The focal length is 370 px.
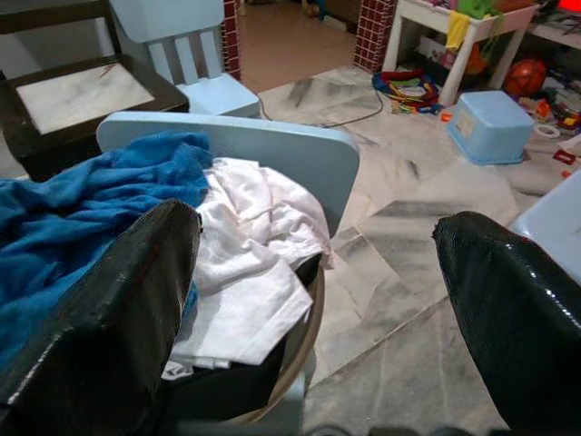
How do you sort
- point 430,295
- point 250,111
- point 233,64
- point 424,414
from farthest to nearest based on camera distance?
point 233,64
point 250,111
point 430,295
point 424,414

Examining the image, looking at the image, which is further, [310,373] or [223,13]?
[223,13]

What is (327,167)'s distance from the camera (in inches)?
20.22

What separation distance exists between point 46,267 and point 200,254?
0.425ft

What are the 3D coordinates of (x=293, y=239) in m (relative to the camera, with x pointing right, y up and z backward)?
(0.004, -0.025, -0.397)

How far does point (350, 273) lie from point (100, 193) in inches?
34.20

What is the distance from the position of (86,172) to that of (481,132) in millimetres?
1408

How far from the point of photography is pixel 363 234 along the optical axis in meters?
1.238

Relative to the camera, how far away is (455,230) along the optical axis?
0.089 meters

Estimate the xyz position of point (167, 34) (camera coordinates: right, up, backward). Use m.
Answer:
(-0.404, 0.601, -1.219)

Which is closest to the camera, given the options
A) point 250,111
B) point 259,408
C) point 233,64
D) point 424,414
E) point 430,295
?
point 259,408

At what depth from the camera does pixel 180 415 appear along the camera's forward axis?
290 mm

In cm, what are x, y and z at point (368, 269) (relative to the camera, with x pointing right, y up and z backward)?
(24.3, -16.6, -115.1)

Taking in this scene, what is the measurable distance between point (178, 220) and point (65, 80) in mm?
1183

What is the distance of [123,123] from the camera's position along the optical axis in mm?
519

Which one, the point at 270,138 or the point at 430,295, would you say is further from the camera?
the point at 430,295

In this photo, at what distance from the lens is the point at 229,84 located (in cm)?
132.9

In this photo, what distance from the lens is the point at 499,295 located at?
72 millimetres

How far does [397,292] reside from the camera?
1098mm

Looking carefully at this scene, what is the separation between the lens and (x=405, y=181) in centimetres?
141.6

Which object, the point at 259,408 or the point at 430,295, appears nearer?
the point at 259,408

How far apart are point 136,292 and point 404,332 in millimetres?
1052

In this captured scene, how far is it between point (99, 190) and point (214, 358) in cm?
21.1
